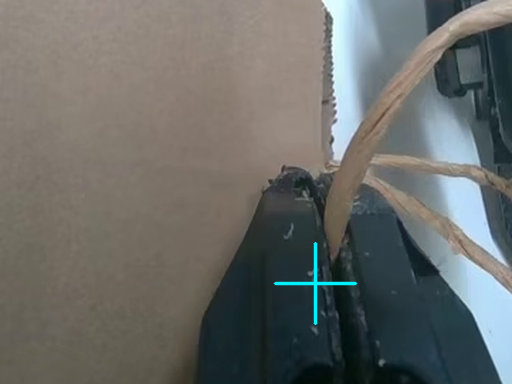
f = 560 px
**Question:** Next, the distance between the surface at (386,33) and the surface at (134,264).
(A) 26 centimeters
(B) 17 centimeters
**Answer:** (B)

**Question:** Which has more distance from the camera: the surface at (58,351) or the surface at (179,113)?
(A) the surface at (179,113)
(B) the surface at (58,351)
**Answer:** (A)

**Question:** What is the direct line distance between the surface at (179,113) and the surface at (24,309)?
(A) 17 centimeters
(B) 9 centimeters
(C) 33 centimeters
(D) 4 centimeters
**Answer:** (D)

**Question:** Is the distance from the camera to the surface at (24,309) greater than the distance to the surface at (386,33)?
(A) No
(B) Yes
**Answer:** (A)

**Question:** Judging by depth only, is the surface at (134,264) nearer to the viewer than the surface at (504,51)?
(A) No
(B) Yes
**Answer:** (B)

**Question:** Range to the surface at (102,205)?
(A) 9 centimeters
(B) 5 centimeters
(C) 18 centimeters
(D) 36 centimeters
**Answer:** (A)

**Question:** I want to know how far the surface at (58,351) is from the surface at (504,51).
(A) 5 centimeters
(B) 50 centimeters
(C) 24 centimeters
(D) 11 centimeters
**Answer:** (D)

